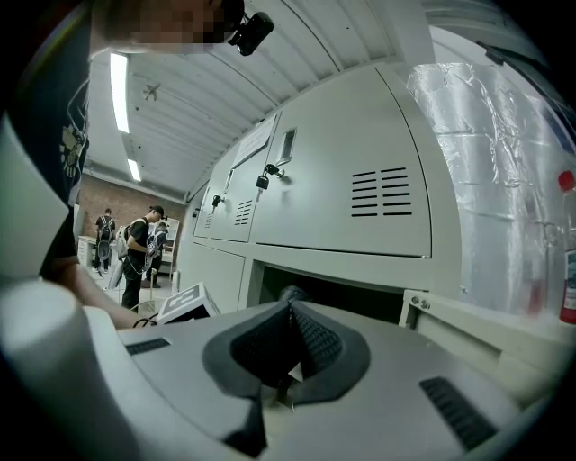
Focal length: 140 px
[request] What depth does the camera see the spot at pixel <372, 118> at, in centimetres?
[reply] about 15.4 cm
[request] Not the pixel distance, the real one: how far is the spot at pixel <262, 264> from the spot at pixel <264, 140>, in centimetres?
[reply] about 34.5 cm
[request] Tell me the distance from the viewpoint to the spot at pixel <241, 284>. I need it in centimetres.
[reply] about 26.5 cm
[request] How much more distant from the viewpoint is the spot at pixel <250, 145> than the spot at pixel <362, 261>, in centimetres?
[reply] about 28.5 cm
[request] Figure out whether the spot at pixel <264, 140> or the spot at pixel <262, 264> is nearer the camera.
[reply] the spot at pixel <262, 264>
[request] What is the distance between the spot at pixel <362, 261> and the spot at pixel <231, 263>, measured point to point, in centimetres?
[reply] about 28.0 cm
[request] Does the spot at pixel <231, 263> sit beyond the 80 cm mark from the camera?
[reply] no
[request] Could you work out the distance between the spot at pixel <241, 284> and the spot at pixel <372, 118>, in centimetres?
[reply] about 38.1 cm
